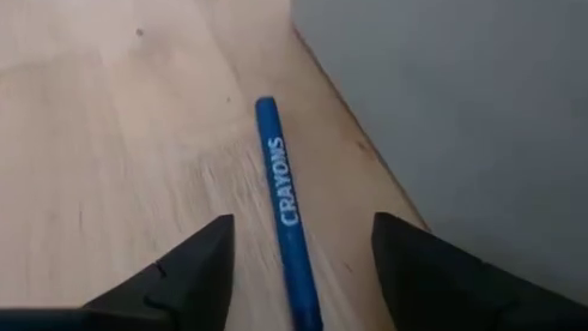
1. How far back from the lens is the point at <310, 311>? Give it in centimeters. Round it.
9 centimeters
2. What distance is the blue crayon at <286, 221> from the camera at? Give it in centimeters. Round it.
10 centimeters
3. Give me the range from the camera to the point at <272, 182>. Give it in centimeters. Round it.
11 centimeters
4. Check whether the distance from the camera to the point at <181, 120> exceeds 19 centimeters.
no
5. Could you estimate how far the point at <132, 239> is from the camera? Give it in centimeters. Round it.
10 centimeters
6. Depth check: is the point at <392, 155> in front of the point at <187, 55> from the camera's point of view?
yes
